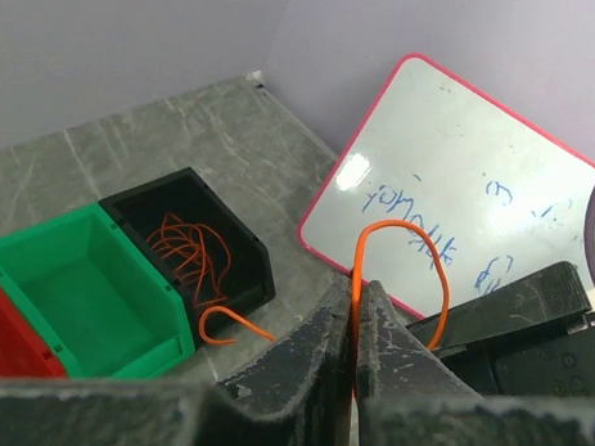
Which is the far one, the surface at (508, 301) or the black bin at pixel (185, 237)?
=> The black bin at pixel (185, 237)
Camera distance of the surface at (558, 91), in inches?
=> 27.7 inches
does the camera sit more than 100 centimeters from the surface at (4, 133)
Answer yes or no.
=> No
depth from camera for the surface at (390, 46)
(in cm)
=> 83.7 centimeters
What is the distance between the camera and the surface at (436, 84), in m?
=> 0.712 meters
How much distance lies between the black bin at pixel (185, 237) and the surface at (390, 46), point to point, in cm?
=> 41.9 centimeters
